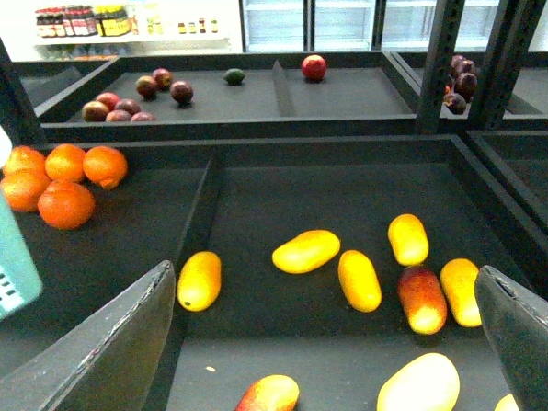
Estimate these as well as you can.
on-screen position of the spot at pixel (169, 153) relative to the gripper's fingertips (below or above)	above
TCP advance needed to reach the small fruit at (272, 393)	18.5 centimeters
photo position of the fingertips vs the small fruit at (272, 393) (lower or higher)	higher
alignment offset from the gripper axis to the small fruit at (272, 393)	3.5 centimeters left / 35.8 centimeters down
